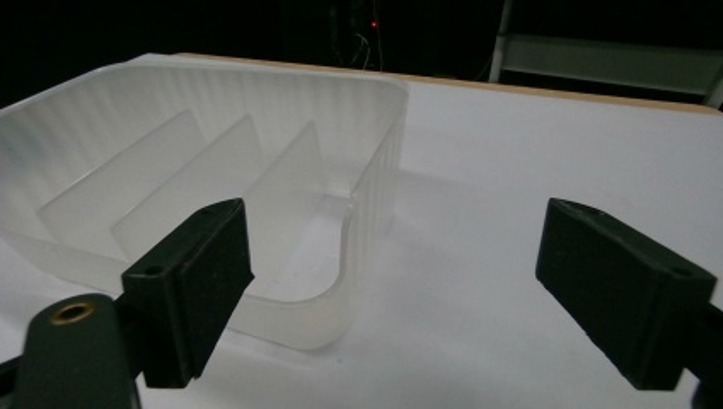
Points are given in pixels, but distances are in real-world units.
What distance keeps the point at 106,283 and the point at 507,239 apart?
9.40 inches

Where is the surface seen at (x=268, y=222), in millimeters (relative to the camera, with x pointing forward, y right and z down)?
(206, -51, 10)

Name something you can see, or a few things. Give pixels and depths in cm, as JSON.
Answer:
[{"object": "tray", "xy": [212, 171], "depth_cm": 23.1}]

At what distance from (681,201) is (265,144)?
29.6cm

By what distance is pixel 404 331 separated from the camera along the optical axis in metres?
0.19

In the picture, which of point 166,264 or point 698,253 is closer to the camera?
point 166,264

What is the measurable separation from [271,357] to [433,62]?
1.59 meters

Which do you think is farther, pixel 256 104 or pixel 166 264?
pixel 256 104

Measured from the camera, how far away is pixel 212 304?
8.0 cm

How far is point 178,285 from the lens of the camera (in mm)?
67

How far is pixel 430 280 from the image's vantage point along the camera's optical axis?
21.8 centimetres

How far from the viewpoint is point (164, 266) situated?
0.07 m

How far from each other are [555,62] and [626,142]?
4.509 feet

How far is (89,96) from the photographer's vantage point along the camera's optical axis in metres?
0.26

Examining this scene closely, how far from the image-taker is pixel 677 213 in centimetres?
24.8

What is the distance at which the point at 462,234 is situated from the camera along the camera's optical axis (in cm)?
24.4

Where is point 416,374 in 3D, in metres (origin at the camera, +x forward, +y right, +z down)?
(0.176, 0.027, 0.081)

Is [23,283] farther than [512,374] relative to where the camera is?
Yes
